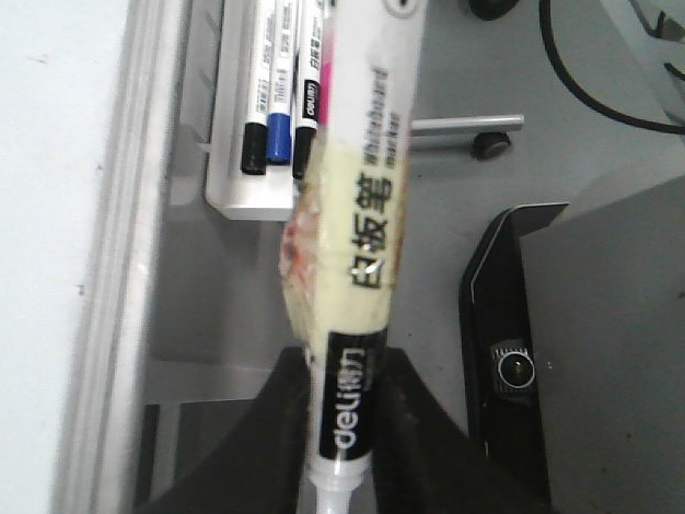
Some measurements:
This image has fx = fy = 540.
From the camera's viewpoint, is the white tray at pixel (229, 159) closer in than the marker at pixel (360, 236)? Nope
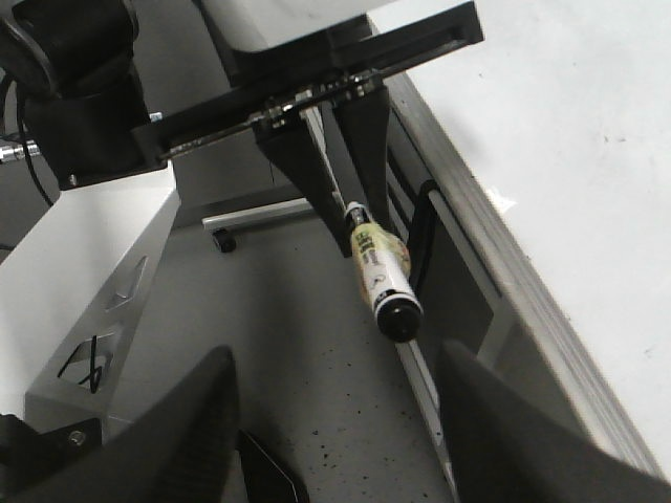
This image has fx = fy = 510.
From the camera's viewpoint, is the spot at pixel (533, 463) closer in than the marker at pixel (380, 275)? Yep
